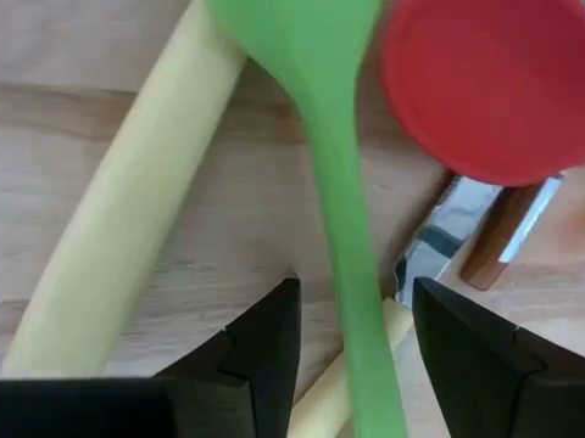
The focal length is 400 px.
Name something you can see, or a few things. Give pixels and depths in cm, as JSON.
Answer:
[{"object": "green spoon", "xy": [339, 207], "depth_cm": 8.5}]

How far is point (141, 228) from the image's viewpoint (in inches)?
3.14

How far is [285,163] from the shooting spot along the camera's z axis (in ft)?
0.301

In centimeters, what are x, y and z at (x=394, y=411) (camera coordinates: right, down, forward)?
(2.7, 5.2, 10.3)

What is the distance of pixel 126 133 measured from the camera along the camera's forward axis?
0.246 feet

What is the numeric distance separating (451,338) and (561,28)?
0.227 feet

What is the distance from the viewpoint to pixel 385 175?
9.9 centimetres

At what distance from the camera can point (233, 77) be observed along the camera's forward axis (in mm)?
77

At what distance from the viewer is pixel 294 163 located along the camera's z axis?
9.2cm

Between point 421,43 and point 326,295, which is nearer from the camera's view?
point 421,43

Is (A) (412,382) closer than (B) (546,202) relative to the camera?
No

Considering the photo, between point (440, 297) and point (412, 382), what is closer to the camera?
point (440, 297)

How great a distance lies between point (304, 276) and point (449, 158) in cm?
4.6

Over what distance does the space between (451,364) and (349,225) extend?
36mm

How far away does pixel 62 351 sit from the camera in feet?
0.272

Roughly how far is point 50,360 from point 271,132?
66mm

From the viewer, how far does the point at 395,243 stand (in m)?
0.108

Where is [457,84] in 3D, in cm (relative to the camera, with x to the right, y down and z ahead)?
(3.6, -2.9, 8.3)
